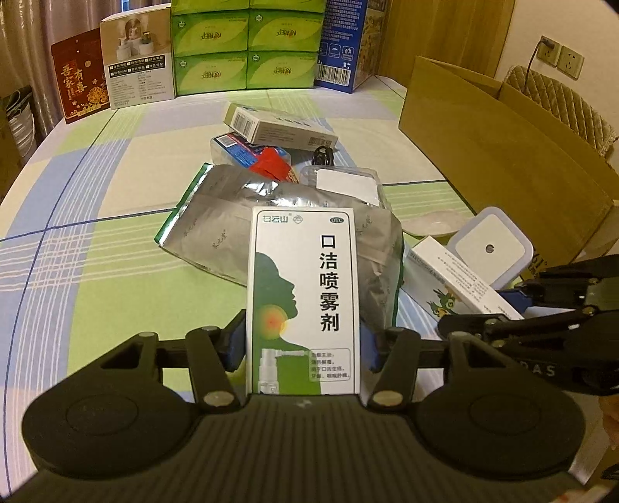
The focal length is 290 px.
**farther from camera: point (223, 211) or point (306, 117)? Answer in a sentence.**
Out of point (223, 211) and point (306, 117), the one further from the camera is point (306, 117).

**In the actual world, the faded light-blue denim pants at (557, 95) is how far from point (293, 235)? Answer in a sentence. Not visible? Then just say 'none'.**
none

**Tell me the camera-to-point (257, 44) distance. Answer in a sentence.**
The distance between the lens and point (257, 44) is 0.408m.

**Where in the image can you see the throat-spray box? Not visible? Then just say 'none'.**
(304, 294)

